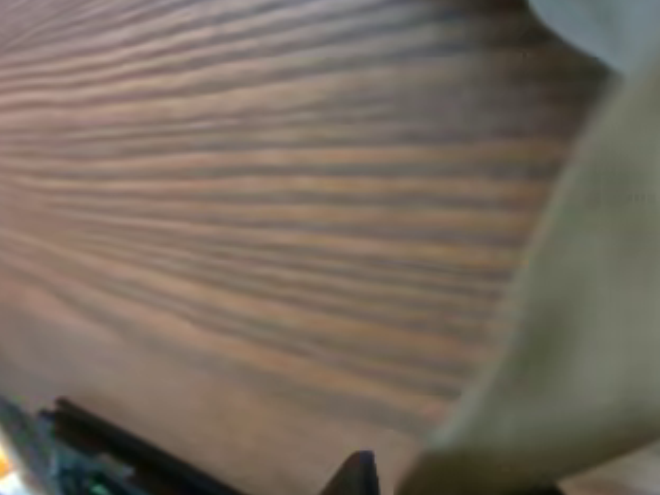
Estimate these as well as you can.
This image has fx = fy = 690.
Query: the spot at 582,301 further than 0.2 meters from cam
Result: No
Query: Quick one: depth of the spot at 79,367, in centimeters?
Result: About 46.8 centimeters
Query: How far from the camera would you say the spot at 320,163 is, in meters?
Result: About 0.180 meters
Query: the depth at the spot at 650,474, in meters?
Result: About 0.148 meters
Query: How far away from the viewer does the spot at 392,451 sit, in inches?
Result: About 9.1 inches
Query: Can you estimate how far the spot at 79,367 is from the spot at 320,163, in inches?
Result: About 13.4 inches
